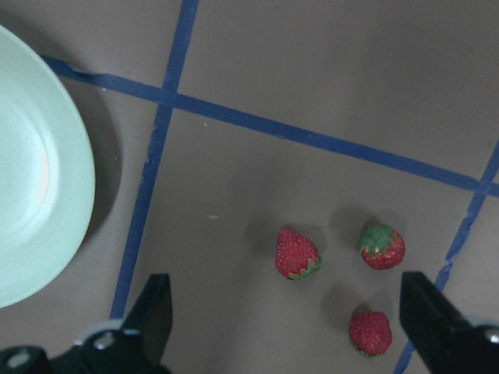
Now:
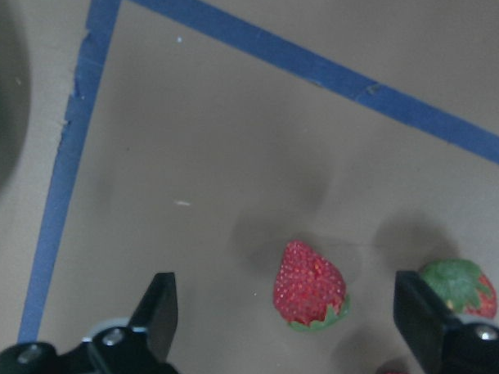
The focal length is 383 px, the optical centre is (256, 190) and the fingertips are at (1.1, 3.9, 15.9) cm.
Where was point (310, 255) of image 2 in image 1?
[293, 235]
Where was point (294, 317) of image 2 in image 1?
[289, 270]
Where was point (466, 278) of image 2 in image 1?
[383, 233]
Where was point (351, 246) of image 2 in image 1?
[317, 229]
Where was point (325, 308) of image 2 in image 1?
[307, 261]
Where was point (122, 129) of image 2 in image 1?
[175, 177]
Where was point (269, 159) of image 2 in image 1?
[262, 183]
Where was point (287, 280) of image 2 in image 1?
[282, 250]
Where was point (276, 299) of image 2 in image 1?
[278, 263]
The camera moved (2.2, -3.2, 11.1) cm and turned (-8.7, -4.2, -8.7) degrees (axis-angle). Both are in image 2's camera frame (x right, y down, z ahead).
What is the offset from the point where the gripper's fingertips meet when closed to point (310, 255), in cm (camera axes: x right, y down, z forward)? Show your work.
Match in image 1: (293, 235)
Lens distortion: small
Corrected for the turn = (293, 235) rotated by (8.7, 4.2, 8.7) degrees = (318, 184)
Shift in y = 184 − 255 = -71 px
Pixels from centre = 184 − 190 = -6 px
Depth = (focal length × move down − pixels from centre × move ahead) / shift = (383 × (-3.2) − (-6) × 11.1) / (-71) = (-1225.6 − (-66.6)) / (-71) = -1159 / (-71) = 16.3 cm
Right of the camera = (x − centre x) × depth / focal length = (310 − 256) × 16.3 / 383 = 2.3 cm
Down from the camera = (y − centre y) × depth / focal length = (255 − 190) × 16.3 / 383 = 2.8 cm
From the fingertips = (right, down, depth) − fingertips = (2.3, 2.8, 16.3) − (1.1, 3.9, 15.9) = (1.2, -1.1, 0.4) cm
Between the fingers? maybe
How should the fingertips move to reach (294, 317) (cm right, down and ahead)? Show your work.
Match in image 1: (289, 270)
Lens distortion: small
Corrected for the turn = (289, 270) rotated by (8.7, 4.2, 8.7) degrees = (308, 217)
Shift in y = 217 − 317 = -100 px
Pixels from centre = 217 − 190 = 27 px
Depth = (focal length × move down − pixels from centre × move ahead) / shift = (383 × (-3.2) − 27 × 11.1) / (-100) = (-1225.6 − 299.7) / (-100) = -1525.3 / (-100) = 15.3 cm
Right of the camera = (x − centre x) × depth / focal length = (294 − 256) × 15.3 / 383 = 1.5 cm
Down from the camera = (y − centre y) × depth / focal length = (317 − 190) × 15.3 / 383 = 5.1 cm
From the fingertips = (right, down, depth) − fingertips = (1.5, 5.1, 15.3) − (1.1, 3.9, 15.9) = (0.4, 1.2, -0.6) cm
Between the fingers? maybe
